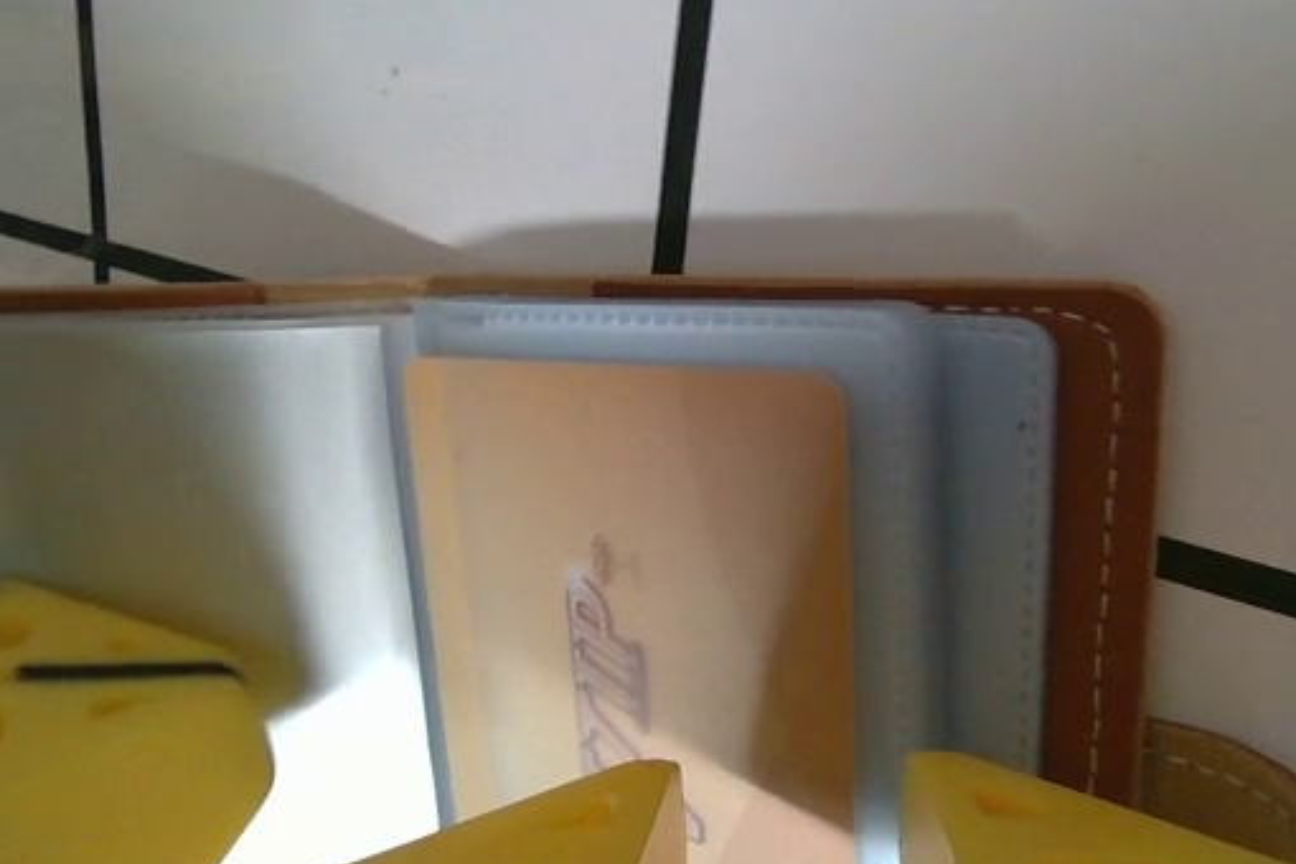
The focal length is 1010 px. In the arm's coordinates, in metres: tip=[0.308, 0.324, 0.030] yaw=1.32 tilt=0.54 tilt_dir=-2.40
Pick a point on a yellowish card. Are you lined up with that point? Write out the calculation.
Yellowish card: at (634, 527)
Where the gripper would land: (810, 789)
Error right in the picture ≈ -0.018 m
Error up in the picture ≈ 0.024 m
Picture right, in the arm's axes = (cos(yaw), sin(yaw)) = (cos(1.32), sin(1.32)) = (0.248, 0.969)
Picture up, in the arm's axes = (-sin(yaw), cos(yaw)) = (-0.969, 0.248)
Move = error right * picture right + error up * picture up = -0.018 * (0.248, 0.969) + 0.024 * (-0.969, 0.248) = (-0.028, -0.011) m
New position = tip + move = (0.308, 0.324) + (-0.028, -0.011) = (0.280, 0.313) m
Distance to move = sqrt((-0.028)^2 + (-0.011)^2) = 0.030 m
Lined up (within 0.02 m)? 0.030 >= 0.02, so no
